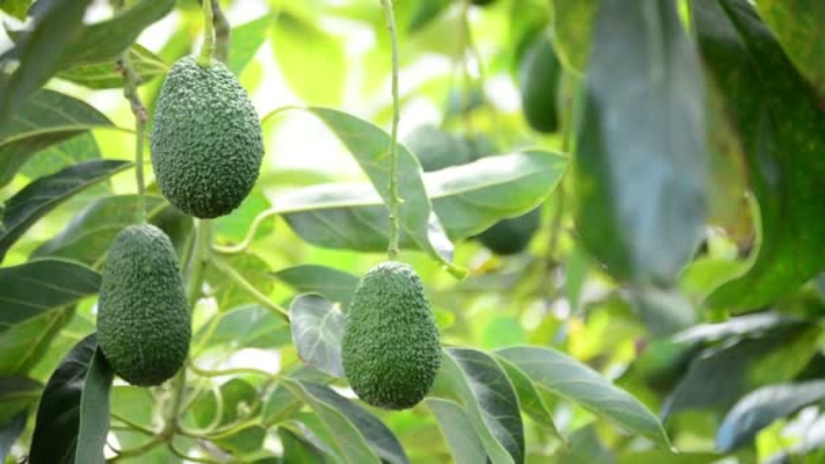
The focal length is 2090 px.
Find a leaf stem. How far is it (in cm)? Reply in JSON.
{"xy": [250, 288], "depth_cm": 132.4}
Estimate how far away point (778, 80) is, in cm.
116.5
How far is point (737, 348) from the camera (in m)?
1.731
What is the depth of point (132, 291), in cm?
122.1
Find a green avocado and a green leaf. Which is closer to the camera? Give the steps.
Green avocado: pixel (205, 140), depth ≈ 117.3 cm
Green leaf: pixel (447, 193), depth ≈ 139.9 cm
Depths: 117.3 < 139.9
Closer: green avocado
